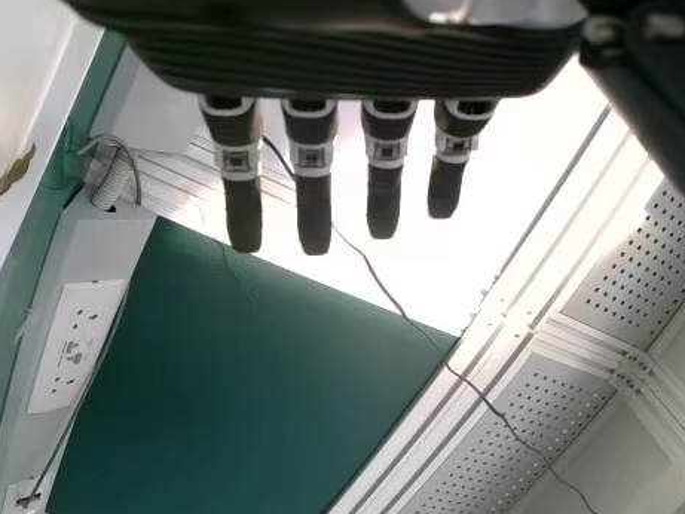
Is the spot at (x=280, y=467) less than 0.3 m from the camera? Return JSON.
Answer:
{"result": false}
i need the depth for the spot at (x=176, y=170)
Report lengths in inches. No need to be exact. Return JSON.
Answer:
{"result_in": 22}
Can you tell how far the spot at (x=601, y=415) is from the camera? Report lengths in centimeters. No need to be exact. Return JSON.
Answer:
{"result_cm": 86}
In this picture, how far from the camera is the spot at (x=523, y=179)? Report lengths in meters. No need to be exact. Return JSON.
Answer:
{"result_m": 0.65}
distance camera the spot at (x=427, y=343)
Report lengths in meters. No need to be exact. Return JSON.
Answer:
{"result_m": 0.73}
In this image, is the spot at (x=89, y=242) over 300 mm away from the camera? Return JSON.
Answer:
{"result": true}
